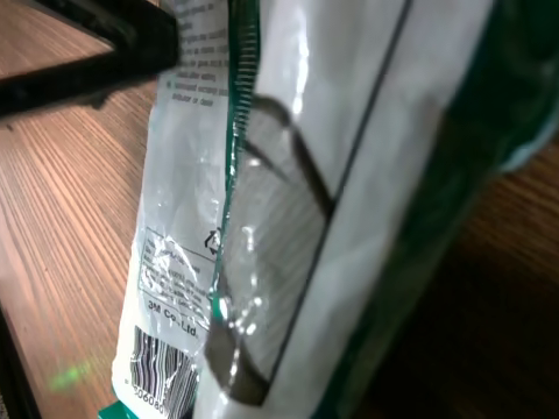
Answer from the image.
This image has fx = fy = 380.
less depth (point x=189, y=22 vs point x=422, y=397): point x=422, y=397
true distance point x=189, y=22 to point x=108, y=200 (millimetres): 93
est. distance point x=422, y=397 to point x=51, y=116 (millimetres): 226
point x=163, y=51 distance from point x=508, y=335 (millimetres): 112
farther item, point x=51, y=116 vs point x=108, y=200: point x=51, y=116
